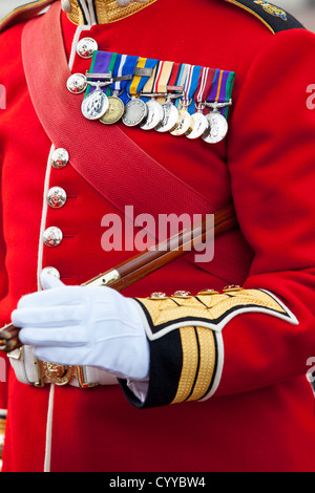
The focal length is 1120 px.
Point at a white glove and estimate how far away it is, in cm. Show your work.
Location: (84, 328)
Edges: (18, 305), (148, 350)
Size in the image = sqrt((148 - 18)^2 + (350 - 305)^2) = 138 px
Physical size ≈ 15.1 cm
Depth = focal length * physical size / size in the image = 1120 * 15.1 / 138 = 122.6 cm
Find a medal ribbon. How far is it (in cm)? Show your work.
Location: (191, 87)
Edges: (188, 111), (194, 65)
Size in the image = sqrt((194 - 188)^2 + (111 - 65)^2) = 46 px
Physical size ≈ 6.0 cm
Depth = focal length * physical size / size in the image = 1120 * 6.0 / 46 = 146.1 cm
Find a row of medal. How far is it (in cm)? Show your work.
Location: (155, 95)
Edges: (67, 81), (227, 108)
Size in the image = sqrt((227 - 67)^2 + (108 - 81)^2) = 162 px
Physical size ≈ 20.7 cm
Depth = focal length * physical size / size in the image = 1120 * 20.7 / 162 = 143.1 cm
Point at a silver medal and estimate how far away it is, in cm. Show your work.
Location: (95, 105)
Edges: (87, 119), (102, 91)
Size in the image = sqrt((102 - 87)^2 + (119 - 91)^2) = 32 px
Physical size ≈ 3.9 cm
Depth = focal length * physical size / size in the image = 1120 * 3.9 / 32 = 136.5 cm
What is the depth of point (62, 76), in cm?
144.8
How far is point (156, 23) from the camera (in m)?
1.467
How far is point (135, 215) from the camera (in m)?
1.415
